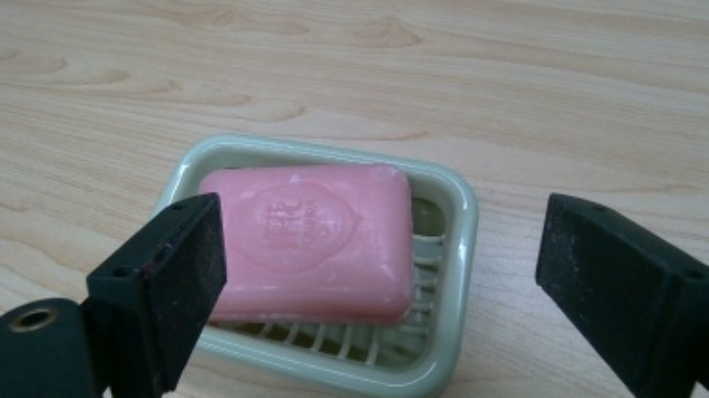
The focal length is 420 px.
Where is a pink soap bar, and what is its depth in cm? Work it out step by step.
Location: (317, 229)
Edges: (306, 166), (306, 322)
Span in the image = 322 − 166 = 156 px
True span ≈ 5.3 cm
Depth = focal length × true span / span in the image = 420 × 5.3 / 156 = 14.3 cm
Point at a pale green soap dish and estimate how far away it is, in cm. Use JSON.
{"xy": [389, 364], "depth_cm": 13.7}
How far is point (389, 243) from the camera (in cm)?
13.3
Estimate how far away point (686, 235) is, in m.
0.17
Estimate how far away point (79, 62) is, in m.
0.26
